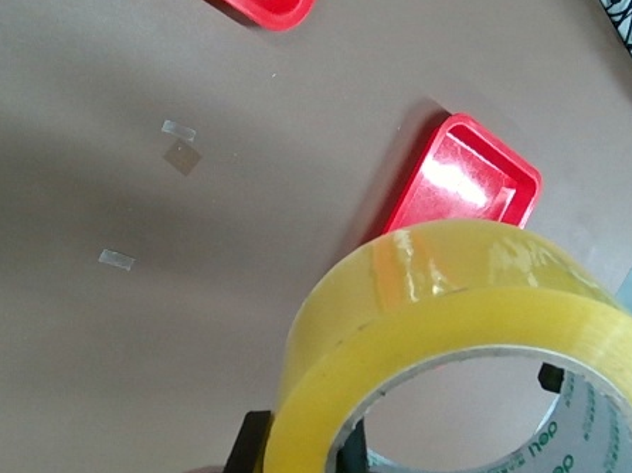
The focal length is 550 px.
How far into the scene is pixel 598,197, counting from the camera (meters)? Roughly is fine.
0.99 meters.
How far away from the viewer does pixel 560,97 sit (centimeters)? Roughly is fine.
81 centimeters.
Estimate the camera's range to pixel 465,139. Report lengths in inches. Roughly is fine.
28 inches.
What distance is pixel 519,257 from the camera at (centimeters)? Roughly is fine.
13 centimeters.
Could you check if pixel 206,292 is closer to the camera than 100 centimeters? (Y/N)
Y.
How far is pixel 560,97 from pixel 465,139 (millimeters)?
214 millimeters.
